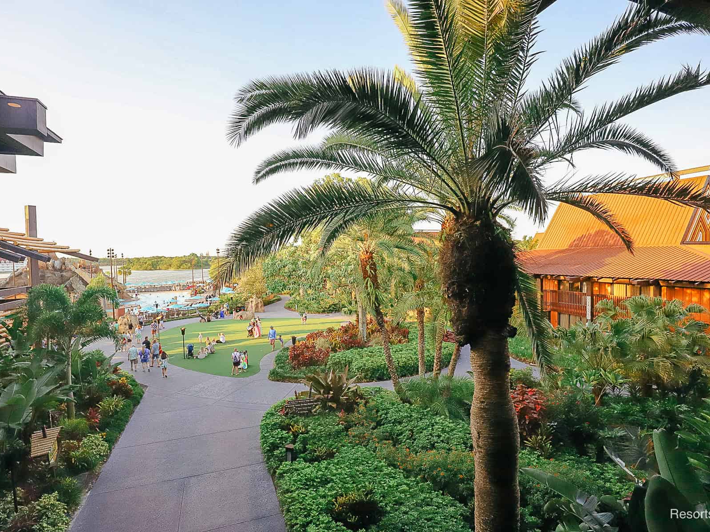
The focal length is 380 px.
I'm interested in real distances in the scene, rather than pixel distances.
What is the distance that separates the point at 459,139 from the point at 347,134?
2250 millimetres

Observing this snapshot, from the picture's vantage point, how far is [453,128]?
202 inches

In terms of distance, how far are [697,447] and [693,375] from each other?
5.61 metres

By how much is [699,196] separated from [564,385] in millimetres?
6708

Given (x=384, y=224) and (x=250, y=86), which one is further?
(x=384, y=224)

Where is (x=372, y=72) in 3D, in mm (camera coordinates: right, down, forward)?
(206, -2298, 4510)

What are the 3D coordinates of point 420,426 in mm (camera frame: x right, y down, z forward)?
(1474, 3623, 8592)

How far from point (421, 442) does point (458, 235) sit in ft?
16.4

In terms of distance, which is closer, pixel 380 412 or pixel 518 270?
pixel 518 270

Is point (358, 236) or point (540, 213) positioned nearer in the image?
point (540, 213)

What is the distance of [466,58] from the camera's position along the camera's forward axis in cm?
469

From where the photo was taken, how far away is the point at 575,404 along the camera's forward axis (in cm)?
877

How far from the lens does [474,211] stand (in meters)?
4.99

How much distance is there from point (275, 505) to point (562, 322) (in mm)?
16965

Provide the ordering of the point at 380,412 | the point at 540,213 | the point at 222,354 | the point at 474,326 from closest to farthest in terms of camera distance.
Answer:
1. the point at 540,213
2. the point at 474,326
3. the point at 380,412
4. the point at 222,354

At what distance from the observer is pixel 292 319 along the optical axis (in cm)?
3064

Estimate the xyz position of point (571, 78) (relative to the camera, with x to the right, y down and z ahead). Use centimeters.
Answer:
(265, -230, 468)

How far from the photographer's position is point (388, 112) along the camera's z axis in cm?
456

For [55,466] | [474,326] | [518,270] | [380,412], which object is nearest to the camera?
[474,326]

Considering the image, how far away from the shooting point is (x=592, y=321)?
15.8m

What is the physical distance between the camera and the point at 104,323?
1098 centimetres

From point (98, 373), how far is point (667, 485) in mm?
13677

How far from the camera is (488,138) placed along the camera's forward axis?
426 centimetres
